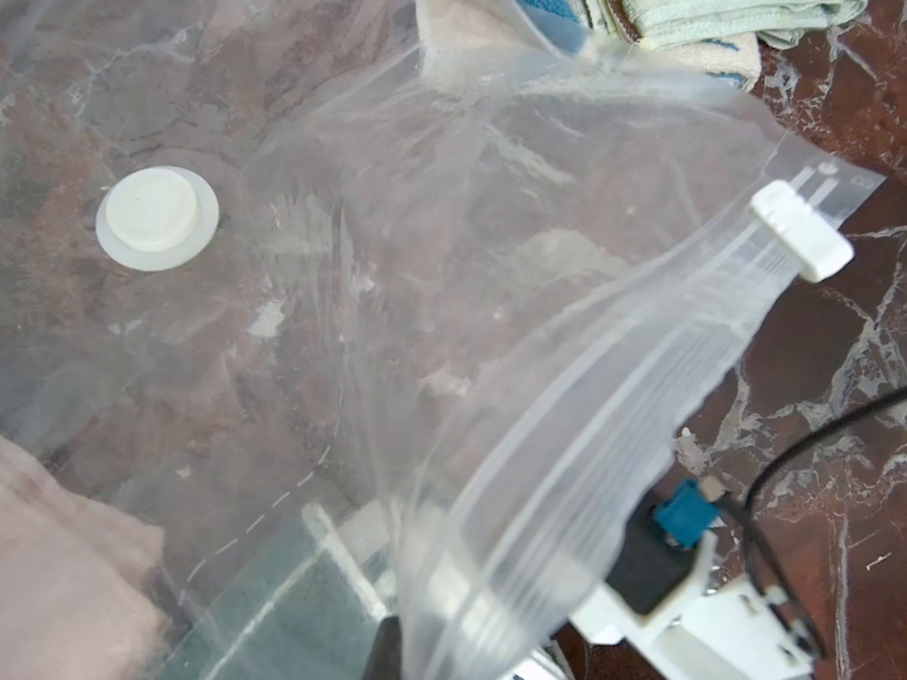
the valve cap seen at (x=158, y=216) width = 5.9 centimeters.
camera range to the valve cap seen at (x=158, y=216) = 23.6 centimeters.
